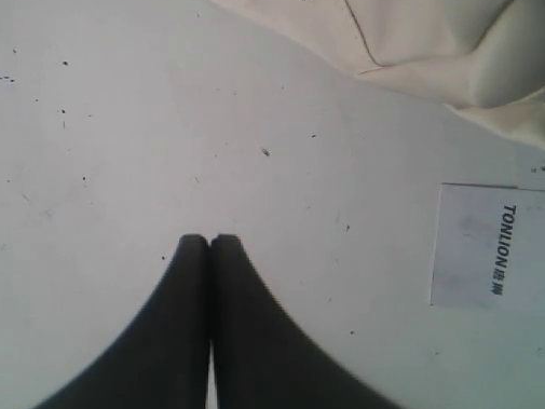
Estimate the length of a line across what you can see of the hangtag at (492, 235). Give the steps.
Physical span ~ 6.8 cm
Opposite edges: (488, 308), (495, 185)
Span in pixels = sqrt((495 - 488)**2 + (308 - 185)**2) = 123 px
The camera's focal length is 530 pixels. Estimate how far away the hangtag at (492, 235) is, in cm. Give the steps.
Depth = focal length * physical span / span in pixels = 530 * 6.8 / 123 = 29.3 cm
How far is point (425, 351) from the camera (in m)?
0.296
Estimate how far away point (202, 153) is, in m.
0.293
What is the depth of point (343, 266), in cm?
29.4
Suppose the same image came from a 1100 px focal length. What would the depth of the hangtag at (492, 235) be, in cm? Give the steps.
Depth = focal length * physical span / span in pixels = 1100 * 6.8 / 123 = 60.8 cm
